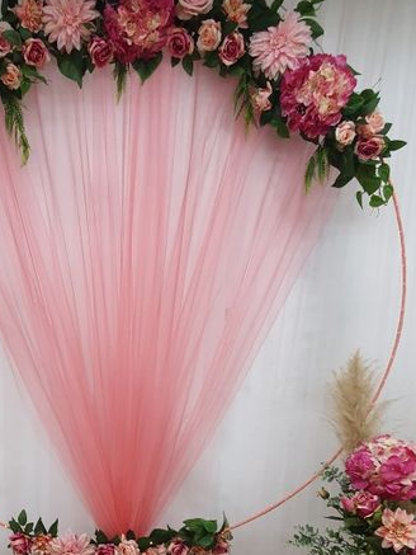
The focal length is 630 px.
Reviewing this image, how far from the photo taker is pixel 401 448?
1.57 meters

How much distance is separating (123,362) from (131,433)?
0.21 m

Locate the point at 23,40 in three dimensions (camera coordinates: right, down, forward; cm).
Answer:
(-51, -62, 181)

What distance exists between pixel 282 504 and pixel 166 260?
0.83 meters

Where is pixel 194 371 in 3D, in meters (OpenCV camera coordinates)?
(-0.04, 0.28, 1.85)

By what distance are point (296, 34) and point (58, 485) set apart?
1429 mm

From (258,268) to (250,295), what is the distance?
0.26ft

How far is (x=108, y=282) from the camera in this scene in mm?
1833

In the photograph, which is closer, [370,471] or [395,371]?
[370,471]

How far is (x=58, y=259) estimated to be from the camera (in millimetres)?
1839

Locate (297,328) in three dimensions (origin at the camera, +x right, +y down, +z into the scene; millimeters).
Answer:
(264, 162, 1951)

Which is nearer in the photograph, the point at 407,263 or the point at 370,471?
the point at 370,471

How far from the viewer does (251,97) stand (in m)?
1.87

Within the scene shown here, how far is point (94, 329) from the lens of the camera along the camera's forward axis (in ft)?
5.95

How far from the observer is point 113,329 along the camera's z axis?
5.95ft

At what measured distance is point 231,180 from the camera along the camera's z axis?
190cm

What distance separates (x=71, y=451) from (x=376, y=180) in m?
1.14

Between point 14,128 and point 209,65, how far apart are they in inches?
22.3

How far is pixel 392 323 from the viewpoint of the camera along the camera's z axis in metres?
1.98

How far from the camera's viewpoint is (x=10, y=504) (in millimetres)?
1835

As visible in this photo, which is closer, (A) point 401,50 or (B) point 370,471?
(B) point 370,471
